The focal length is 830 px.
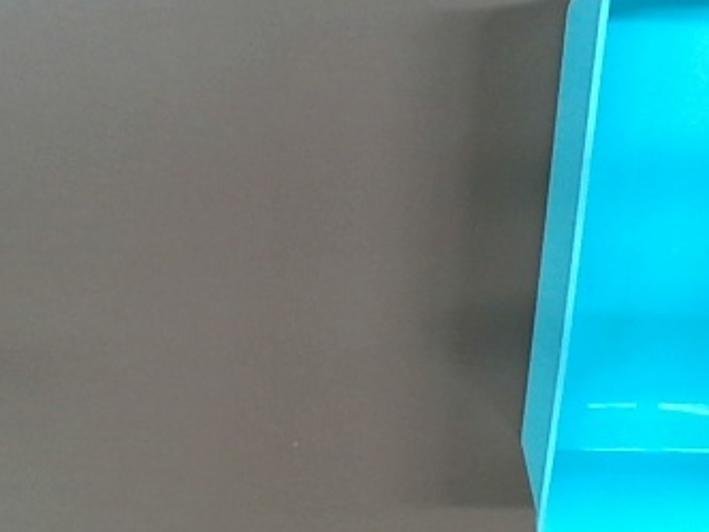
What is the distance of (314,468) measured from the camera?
0.575 m

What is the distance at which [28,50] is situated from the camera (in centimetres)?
48.8

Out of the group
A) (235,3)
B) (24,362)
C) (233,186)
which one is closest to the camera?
(235,3)

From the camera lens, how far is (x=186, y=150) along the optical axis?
50.7 centimetres

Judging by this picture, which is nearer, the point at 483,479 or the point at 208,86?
the point at 208,86

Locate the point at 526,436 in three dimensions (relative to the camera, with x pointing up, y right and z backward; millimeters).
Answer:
(-115, 115, -552)

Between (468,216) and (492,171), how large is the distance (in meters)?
0.031

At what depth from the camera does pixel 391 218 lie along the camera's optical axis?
0.522m

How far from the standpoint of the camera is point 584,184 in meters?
0.419

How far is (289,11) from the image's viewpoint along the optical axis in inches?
19.04

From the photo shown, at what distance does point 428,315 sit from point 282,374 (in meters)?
0.105

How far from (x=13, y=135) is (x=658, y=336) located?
43.0 cm

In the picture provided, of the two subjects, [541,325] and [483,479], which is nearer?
[541,325]

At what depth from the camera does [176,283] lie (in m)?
0.532

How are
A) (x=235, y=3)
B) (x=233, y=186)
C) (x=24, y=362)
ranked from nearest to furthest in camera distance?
(x=235, y=3), (x=233, y=186), (x=24, y=362)

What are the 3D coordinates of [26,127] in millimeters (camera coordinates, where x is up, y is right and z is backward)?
(84, -199, -501)

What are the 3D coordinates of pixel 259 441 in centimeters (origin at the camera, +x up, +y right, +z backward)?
(-12.2, -6.6, -56.8)

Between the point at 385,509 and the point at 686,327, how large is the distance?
0.241m

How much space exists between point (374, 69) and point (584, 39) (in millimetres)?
123

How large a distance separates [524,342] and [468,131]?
14.5 centimetres

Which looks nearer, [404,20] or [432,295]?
[404,20]

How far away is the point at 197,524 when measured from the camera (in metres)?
0.588

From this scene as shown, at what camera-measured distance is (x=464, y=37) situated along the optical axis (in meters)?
0.489
